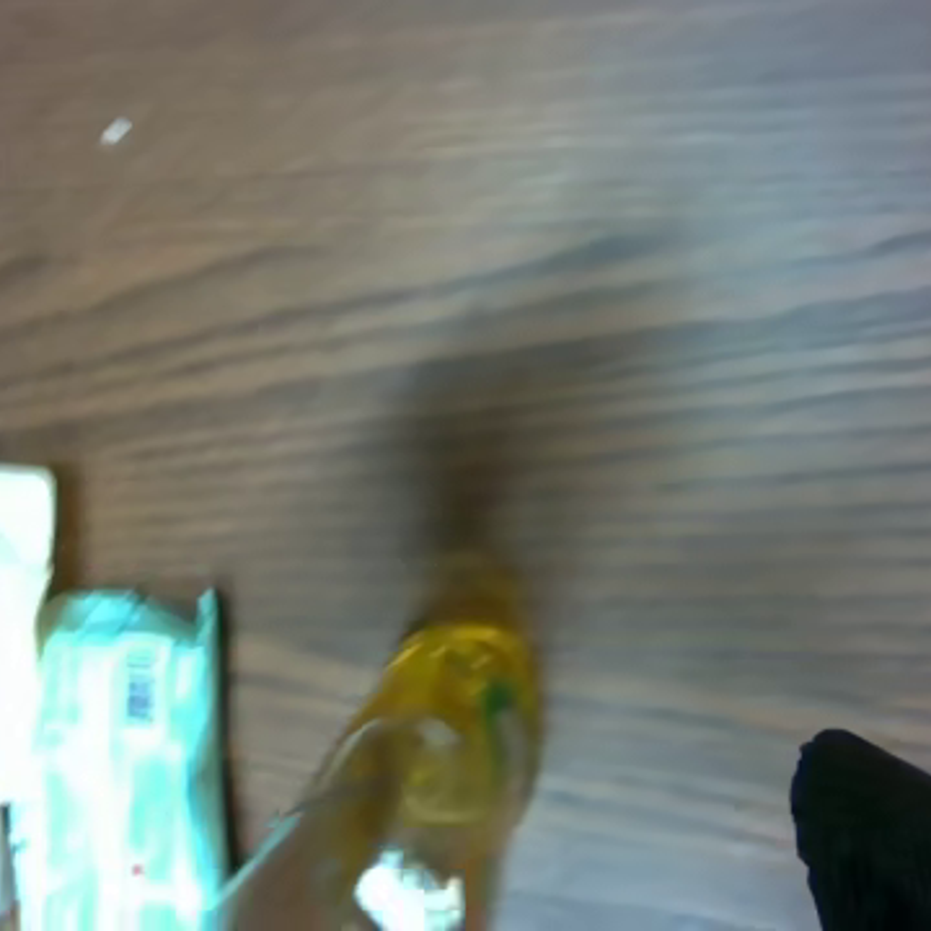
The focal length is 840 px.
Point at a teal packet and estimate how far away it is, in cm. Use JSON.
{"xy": [120, 828], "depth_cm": 25.3}
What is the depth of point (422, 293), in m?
0.233
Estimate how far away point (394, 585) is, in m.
0.247
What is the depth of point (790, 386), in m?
0.212
